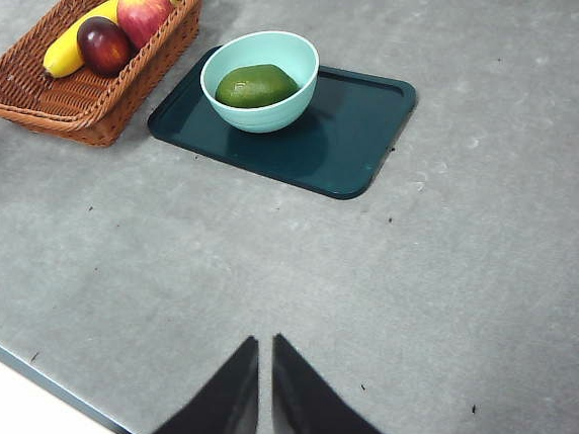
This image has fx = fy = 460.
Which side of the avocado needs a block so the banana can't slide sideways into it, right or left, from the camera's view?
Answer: Left.
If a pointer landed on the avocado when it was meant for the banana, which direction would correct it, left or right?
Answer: Left.
